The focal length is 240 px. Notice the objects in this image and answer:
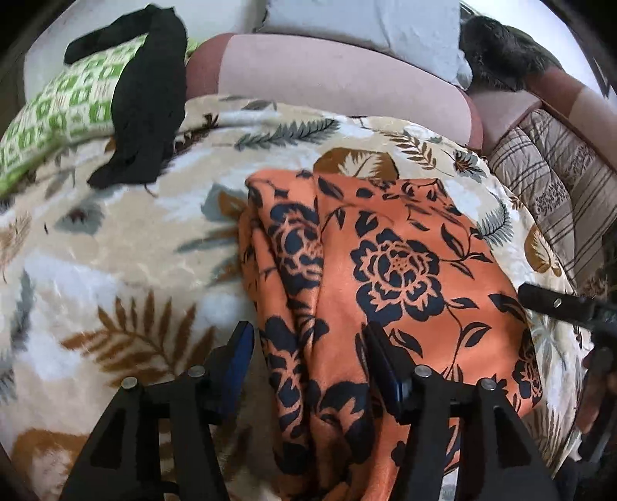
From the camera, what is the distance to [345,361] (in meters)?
0.10

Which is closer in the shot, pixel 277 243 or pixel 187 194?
pixel 277 243

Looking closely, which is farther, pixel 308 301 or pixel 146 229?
pixel 146 229

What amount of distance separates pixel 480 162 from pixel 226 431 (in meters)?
0.74

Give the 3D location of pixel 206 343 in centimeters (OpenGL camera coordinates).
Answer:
(-6.9, -5.3, -14.4)

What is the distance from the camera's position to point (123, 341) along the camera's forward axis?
127mm

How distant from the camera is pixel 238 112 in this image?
32.1cm

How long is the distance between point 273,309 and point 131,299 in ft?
0.41

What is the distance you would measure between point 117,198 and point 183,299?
0.17m

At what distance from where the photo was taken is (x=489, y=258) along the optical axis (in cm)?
17.7

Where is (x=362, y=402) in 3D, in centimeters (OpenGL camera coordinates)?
(2.3, -5.8, -8.6)

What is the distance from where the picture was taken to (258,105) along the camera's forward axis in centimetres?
36.0

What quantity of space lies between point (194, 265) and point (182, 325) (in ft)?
0.17

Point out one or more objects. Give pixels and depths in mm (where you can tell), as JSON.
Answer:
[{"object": "pink bolster", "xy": [331, 80], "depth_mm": 372}, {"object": "grey pillow", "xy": [366, 23]}, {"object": "striped quilt", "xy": [555, 180]}, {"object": "orange floral garment", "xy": [385, 269], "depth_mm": 141}, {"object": "leaf-print blanket", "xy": [115, 251], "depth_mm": 168}]

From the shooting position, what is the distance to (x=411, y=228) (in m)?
0.17

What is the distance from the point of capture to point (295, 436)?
0.276ft

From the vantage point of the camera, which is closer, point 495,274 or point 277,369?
point 277,369

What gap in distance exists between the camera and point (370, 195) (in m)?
0.19
